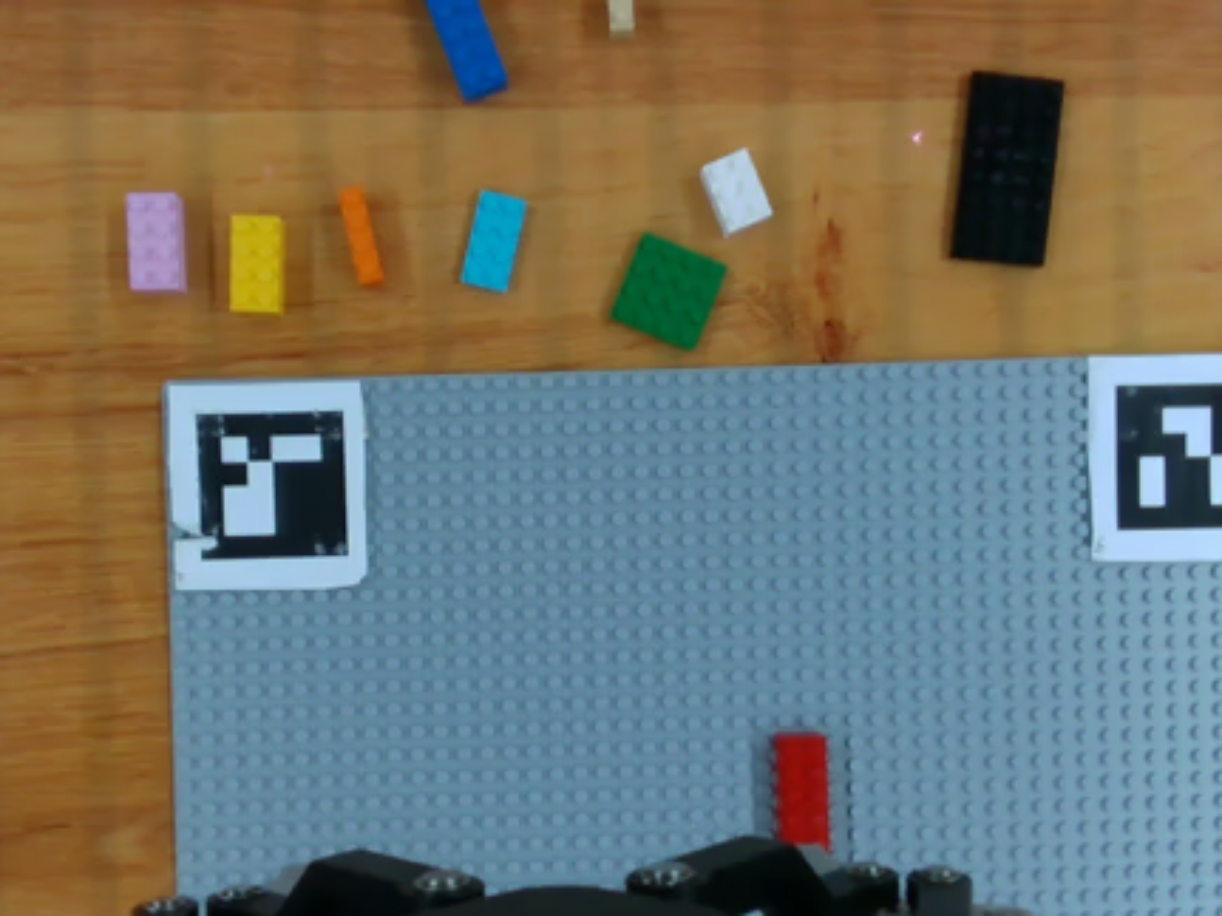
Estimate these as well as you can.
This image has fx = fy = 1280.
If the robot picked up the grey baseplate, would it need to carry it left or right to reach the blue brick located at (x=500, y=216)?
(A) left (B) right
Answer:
(A)
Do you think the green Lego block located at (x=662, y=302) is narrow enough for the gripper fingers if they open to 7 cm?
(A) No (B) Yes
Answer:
(B)
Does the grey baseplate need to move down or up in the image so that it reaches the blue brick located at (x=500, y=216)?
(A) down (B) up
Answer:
(B)
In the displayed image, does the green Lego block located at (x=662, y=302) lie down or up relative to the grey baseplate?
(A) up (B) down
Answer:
(A)
